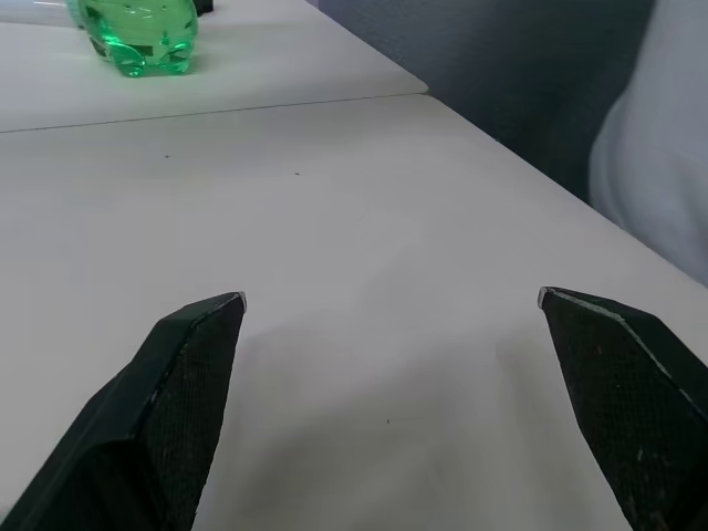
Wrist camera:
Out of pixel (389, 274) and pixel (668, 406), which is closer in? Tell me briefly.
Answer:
Pixel (668, 406) sits closer.
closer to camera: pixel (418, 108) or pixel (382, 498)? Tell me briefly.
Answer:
Pixel (382, 498).
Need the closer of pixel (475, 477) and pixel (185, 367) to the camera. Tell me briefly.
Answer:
Pixel (185, 367) is nearer.
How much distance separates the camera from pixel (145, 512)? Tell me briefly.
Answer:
About 0.062 m.
